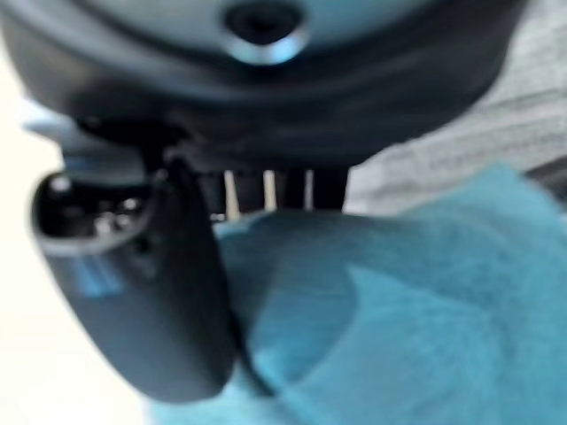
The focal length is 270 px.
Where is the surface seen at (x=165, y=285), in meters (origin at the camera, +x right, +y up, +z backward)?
(-0.026, -0.014, -0.060)

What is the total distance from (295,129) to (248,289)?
0.048 m

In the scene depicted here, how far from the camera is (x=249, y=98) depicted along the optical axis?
50 mm

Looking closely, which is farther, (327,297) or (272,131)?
(327,297)

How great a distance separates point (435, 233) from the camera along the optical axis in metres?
0.099

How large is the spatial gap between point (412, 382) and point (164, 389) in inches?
2.77

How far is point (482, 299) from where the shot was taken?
97 mm

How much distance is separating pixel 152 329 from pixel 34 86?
0.178ft

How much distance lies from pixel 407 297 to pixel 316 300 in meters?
0.033

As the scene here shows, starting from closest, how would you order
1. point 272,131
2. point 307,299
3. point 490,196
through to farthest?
1. point 272,131
2. point 307,299
3. point 490,196

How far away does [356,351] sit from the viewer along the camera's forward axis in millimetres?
79

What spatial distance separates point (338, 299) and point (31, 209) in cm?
8.1

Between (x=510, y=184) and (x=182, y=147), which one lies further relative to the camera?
(x=510, y=184)

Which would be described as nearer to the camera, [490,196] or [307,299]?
[307,299]

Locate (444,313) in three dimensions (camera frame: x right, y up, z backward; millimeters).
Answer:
(55, -31, -91)

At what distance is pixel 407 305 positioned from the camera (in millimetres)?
90

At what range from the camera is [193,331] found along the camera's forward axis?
67 millimetres

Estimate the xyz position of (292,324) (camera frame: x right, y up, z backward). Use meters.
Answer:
(0.003, -0.030, -0.078)

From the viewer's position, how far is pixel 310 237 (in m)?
0.096

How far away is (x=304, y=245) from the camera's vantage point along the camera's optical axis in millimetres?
93

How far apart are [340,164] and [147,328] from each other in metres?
0.066

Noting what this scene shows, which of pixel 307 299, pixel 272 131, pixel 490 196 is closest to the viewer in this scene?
pixel 272 131

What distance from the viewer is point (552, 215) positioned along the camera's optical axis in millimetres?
109
